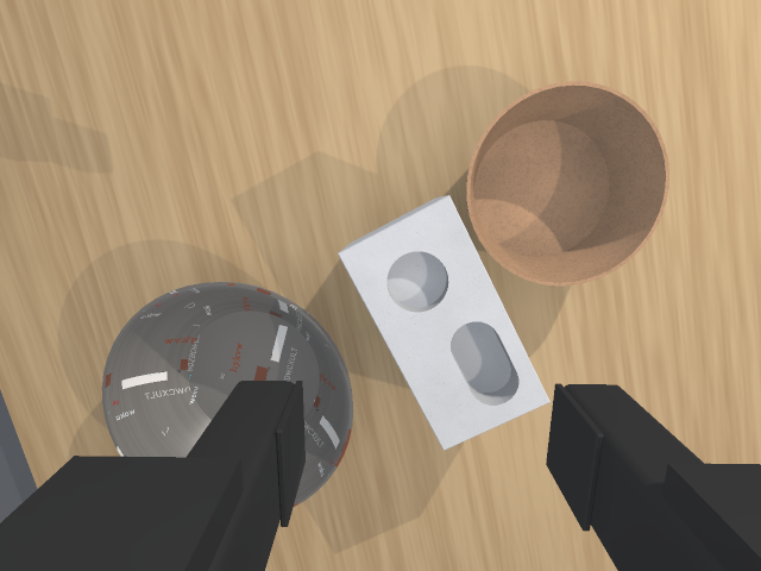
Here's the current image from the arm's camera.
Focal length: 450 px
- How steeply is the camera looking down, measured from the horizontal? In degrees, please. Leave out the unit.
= 80
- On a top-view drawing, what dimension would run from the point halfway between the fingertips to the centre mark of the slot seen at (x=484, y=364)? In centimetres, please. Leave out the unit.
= 5.0
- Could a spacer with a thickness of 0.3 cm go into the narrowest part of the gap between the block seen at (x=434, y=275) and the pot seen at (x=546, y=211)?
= Yes.
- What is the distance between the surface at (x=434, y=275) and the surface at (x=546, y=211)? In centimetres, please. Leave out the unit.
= 9.6
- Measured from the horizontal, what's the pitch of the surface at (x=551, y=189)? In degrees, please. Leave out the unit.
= 0
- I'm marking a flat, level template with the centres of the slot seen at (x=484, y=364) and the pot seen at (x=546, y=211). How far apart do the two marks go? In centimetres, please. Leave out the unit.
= 9.8
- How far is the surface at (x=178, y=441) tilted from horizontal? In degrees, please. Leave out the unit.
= 57
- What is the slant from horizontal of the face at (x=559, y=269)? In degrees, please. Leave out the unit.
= 77
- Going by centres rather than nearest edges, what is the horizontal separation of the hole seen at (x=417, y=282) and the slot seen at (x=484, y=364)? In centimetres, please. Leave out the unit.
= 5.4
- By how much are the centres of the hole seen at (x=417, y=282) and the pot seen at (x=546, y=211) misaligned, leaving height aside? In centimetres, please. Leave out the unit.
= 9.0
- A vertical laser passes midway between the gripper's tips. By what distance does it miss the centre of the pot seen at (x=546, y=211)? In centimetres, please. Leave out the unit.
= 9.9
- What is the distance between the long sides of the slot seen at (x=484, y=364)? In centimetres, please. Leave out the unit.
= 2.5
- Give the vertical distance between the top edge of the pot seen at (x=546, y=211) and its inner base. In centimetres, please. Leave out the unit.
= 4.2
